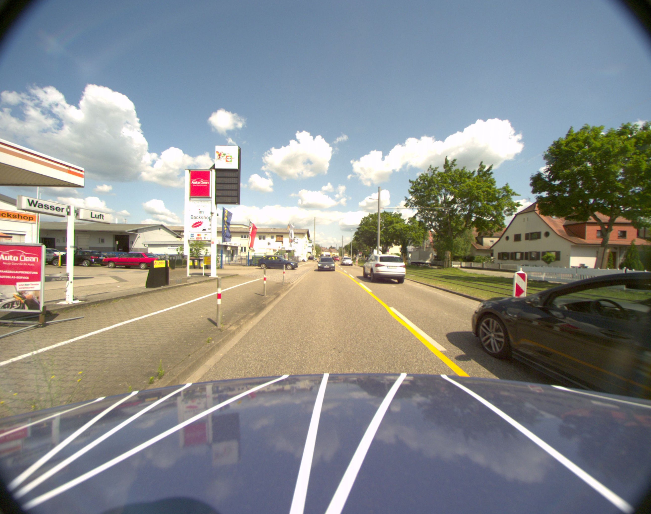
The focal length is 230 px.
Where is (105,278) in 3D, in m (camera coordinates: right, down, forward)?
(-13.33, 1.13, 13.80)

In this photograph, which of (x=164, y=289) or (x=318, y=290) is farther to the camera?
(x=318, y=290)

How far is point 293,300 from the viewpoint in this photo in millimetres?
8516

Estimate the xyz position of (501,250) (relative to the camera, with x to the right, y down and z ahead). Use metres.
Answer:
(29.37, -1.45, 38.32)

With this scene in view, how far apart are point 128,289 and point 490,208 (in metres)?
31.3

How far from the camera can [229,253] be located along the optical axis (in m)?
35.9

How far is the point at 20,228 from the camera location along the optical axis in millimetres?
16828

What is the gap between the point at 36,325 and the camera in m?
4.66

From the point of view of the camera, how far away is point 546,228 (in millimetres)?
30543

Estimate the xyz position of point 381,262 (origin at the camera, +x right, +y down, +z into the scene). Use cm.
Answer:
(279, 16, 1164)

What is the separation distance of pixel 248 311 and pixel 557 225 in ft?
133

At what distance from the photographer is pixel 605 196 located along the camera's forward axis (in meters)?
11.9

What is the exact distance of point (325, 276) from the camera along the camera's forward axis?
17904 millimetres

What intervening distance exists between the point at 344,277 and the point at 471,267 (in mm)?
30009

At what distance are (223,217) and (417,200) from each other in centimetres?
2567

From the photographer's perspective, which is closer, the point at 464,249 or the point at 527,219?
the point at 527,219

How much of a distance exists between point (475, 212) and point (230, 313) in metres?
29.7

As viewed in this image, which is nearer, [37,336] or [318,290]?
[37,336]

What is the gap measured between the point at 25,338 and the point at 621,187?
2460cm

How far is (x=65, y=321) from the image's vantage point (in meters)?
5.01

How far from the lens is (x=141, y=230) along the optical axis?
140 ft

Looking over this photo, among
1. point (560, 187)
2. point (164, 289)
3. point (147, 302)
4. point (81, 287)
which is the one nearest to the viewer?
point (147, 302)

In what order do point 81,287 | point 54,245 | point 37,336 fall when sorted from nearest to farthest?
point 37,336 < point 81,287 < point 54,245
